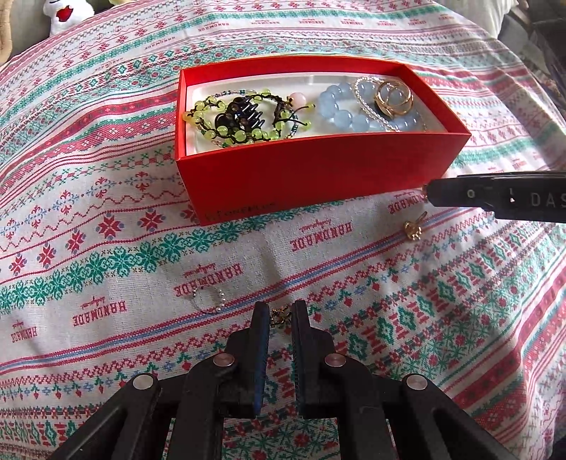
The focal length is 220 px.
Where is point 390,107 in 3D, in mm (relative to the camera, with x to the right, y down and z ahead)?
(79, -96, 162)

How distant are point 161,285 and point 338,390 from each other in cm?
11.4

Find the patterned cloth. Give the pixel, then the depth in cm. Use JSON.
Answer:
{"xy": [389, 283], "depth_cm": 14.6}

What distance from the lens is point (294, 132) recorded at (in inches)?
5.84

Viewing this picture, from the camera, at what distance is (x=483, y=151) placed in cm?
21.9

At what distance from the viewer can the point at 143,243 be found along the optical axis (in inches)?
5.74

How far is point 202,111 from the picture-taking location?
138mm

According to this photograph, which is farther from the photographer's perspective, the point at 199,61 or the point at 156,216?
the point at 199,61

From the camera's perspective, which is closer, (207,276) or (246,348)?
(246,348)

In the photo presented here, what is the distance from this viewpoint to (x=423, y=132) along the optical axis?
12.9 centimetres

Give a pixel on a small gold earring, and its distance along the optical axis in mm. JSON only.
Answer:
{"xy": [280, 314], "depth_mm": 138}

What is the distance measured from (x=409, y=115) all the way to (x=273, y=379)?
19.7 centimetres

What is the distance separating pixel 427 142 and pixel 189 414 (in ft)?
0.579

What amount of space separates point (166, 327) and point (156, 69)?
0.254 metres

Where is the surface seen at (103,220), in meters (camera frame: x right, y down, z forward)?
(-0.119, -0.011, 0.141)

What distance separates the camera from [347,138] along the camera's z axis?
4.83 inches

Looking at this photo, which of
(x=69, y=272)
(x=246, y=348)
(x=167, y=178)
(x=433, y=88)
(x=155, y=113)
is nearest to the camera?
(x=246, y=348)

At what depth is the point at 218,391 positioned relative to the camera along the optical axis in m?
0.063

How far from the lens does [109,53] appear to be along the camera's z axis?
224 mm
